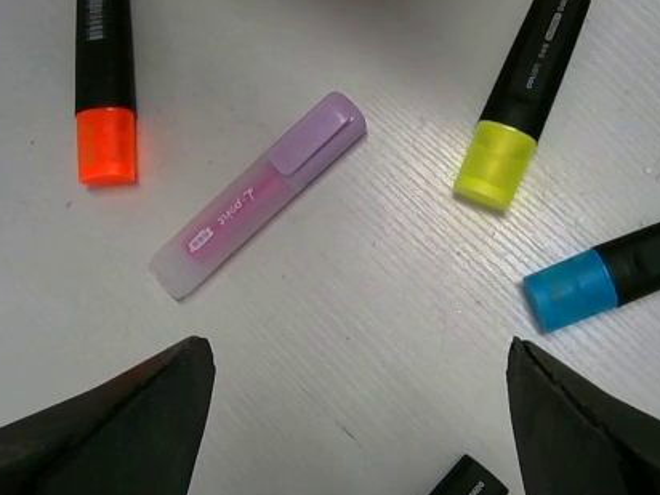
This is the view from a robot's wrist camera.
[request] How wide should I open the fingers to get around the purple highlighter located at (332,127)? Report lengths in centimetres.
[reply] 2.3 centimeters.
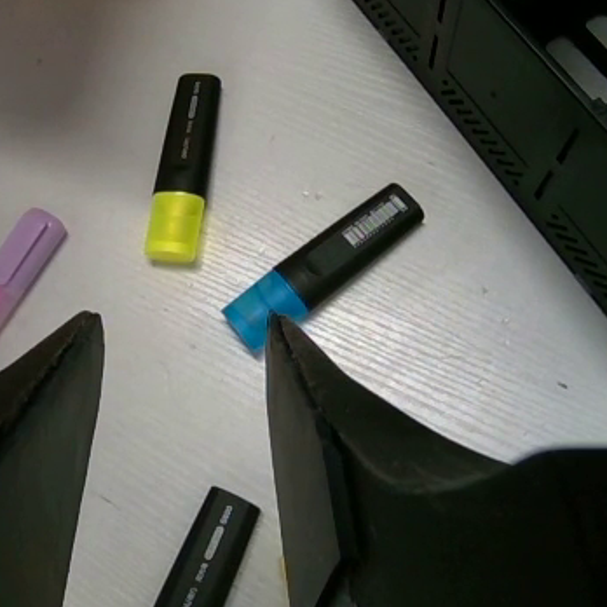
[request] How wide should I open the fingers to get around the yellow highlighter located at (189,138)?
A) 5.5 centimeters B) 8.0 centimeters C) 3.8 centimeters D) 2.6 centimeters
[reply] D) 2.6 centimeters
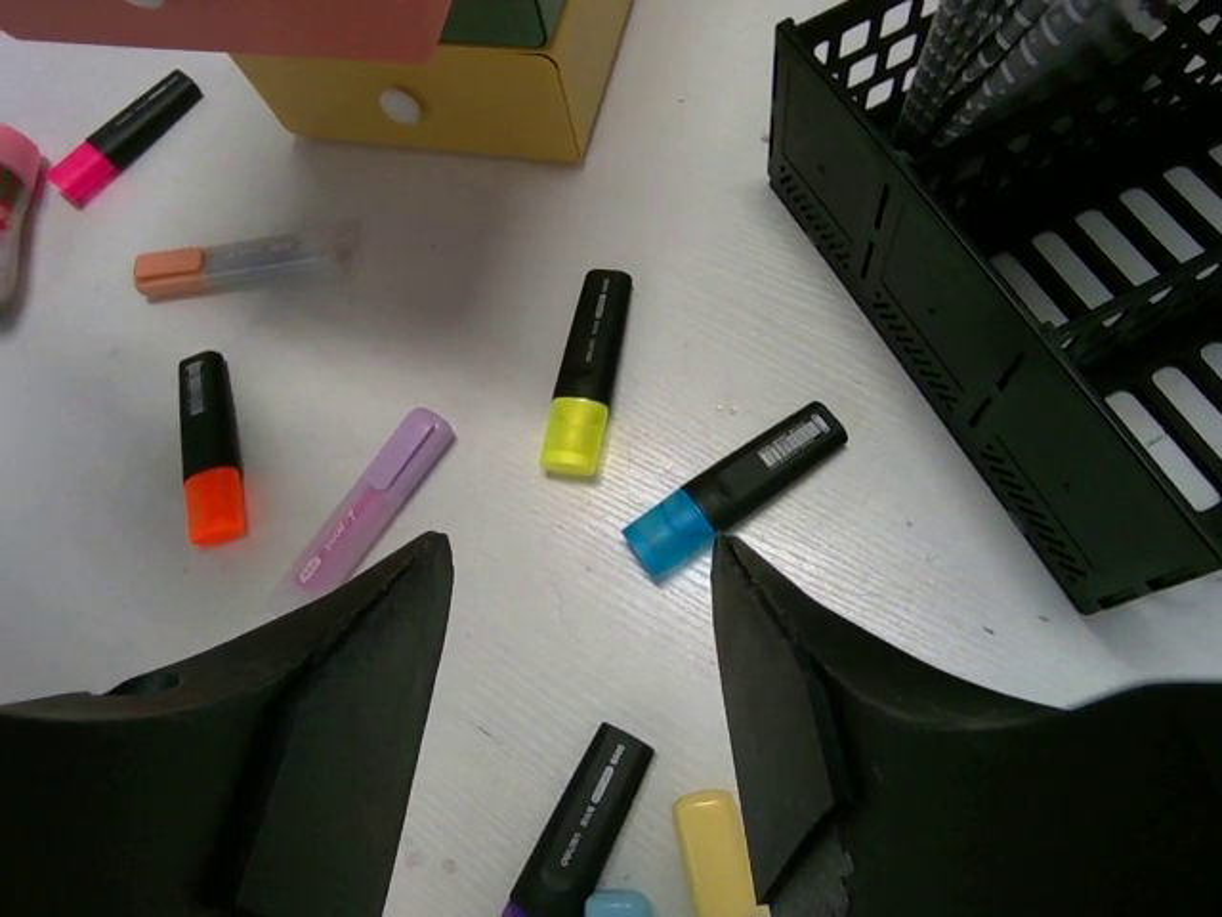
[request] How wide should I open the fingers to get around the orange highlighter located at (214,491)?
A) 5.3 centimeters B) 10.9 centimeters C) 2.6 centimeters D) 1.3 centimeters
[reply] C) 2.6 centimeters
